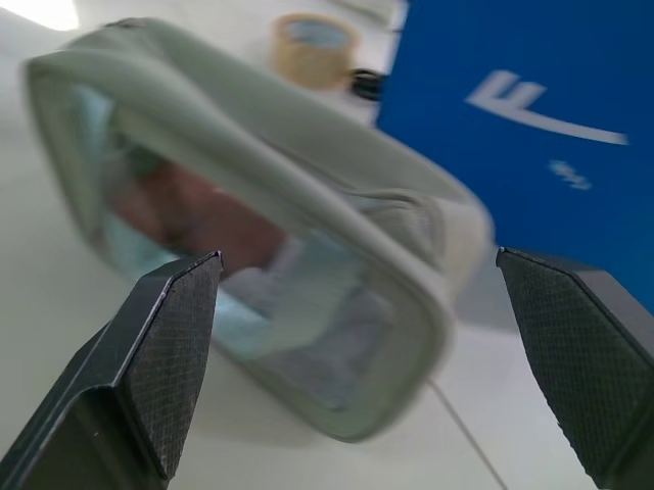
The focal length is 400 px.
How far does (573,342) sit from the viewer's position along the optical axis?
0.072 m

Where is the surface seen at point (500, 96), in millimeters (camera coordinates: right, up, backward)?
(133, 112, -302)

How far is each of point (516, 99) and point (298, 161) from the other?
20.6 centimetres

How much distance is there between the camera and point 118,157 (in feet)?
0.667

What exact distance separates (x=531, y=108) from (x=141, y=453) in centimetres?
31.3

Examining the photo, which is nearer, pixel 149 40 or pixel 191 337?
pixel 191 337

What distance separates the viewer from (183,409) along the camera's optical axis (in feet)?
0.238

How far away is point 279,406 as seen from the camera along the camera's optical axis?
245mm

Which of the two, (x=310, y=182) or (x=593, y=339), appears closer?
(x=593, y=339)

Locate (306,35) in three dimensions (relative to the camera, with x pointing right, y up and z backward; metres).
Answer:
(-0.022, 0.262, -0.501)

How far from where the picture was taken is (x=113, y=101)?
6.71 inches

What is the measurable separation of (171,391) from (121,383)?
0.048 ft

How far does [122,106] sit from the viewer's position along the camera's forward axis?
0.551 feet

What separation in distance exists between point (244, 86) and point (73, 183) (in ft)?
0.381

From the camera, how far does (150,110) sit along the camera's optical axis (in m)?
0.162

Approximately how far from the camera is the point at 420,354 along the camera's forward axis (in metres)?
0.156

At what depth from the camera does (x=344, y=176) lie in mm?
169

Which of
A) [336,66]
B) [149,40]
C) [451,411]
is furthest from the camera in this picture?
[336,66]

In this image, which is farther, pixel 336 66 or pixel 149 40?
pixel 336 66

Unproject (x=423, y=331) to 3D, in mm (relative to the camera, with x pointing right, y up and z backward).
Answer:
(37, -33, -150)

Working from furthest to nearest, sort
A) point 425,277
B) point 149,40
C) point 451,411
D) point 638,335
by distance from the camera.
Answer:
point 451,411 → point 149,40 → point 425,277 → point 638,335

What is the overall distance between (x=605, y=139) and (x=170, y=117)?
0.259 m

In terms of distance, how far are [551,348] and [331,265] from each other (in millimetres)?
89
